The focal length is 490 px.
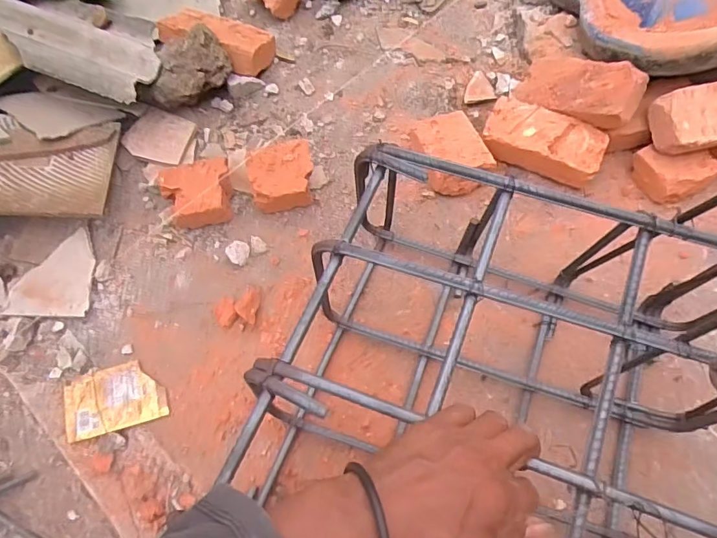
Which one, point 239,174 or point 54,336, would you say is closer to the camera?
point 54,336

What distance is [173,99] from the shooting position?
68.0 centimetres

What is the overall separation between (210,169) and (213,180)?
1.6 centimetres

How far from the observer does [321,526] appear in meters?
0.263

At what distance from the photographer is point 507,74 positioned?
29.48 inches

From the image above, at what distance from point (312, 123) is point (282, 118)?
45 mm

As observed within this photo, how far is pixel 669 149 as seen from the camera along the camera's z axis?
24.72 inches

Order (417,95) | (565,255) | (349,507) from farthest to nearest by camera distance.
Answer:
(417,95) → (565,255) → (349,507)

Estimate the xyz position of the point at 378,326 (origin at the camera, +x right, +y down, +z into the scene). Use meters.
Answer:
(0.025, 0.069, 0.589)

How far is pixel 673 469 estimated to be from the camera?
526 mm

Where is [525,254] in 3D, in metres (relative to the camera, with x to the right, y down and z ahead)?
(0.216, -0.019, 0.628)

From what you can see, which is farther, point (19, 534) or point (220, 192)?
point (220, 192)

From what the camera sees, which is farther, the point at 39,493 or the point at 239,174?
the point at 239,174

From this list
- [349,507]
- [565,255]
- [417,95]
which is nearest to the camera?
[349,507]

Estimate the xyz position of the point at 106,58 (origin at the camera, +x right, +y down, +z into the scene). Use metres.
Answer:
(-0.337, -0.282, 0.651)

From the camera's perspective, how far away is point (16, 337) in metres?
0.559

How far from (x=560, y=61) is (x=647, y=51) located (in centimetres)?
10.5

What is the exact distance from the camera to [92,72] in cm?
62.3

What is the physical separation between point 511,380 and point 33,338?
552mm

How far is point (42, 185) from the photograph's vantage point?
595 millimetres

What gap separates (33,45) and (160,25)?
16.7 cm

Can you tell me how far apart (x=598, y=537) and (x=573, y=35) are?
2.186ft

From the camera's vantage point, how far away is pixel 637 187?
67.5 cm
